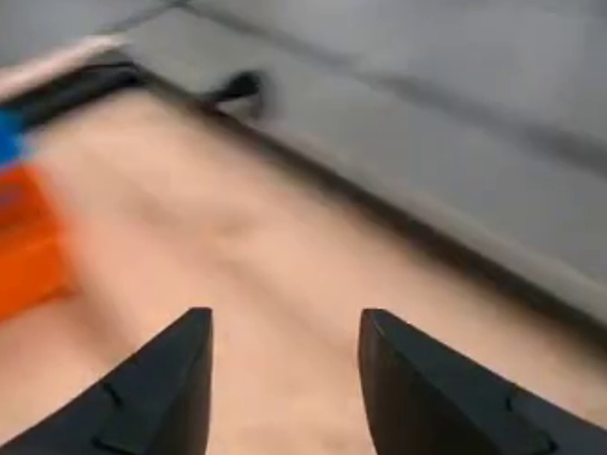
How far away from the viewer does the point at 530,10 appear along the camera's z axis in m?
2.964

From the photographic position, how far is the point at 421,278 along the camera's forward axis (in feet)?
1.421

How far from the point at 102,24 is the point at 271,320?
3027 mm

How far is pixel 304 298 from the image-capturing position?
423 mm

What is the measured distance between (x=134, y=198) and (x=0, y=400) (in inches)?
8.33

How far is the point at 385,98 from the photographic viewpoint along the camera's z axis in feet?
7.935

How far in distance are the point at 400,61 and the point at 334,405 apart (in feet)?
8.104

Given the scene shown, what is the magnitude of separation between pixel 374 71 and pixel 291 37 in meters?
0.521

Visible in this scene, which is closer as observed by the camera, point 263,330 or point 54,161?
point 263,330

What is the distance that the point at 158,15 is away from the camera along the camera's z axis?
316.7cm

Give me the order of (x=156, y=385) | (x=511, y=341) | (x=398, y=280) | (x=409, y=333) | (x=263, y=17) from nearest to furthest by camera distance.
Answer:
1. (x=156, y=385)
2. (x=409, y=333)
3. (x=511, y=341)
4. (x=398, y=280)
5. (x=263, y=17)

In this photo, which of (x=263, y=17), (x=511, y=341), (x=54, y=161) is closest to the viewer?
(x=511, y=341)

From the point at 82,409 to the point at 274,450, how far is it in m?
0.291

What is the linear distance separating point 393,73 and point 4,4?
2377mm

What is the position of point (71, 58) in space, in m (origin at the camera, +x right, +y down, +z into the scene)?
(-0.289, -0.211, 0.719)

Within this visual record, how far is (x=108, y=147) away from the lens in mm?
589

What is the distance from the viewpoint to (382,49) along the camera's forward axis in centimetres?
275.9

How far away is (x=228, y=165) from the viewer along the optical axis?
55.1cm

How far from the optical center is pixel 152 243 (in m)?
0.475

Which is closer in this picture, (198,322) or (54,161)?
(198,322)

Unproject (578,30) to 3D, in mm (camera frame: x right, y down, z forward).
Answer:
(1188, -861, 2786)

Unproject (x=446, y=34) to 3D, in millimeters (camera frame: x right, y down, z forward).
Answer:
(641, -879, 2835)

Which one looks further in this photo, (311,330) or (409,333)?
(311,330)
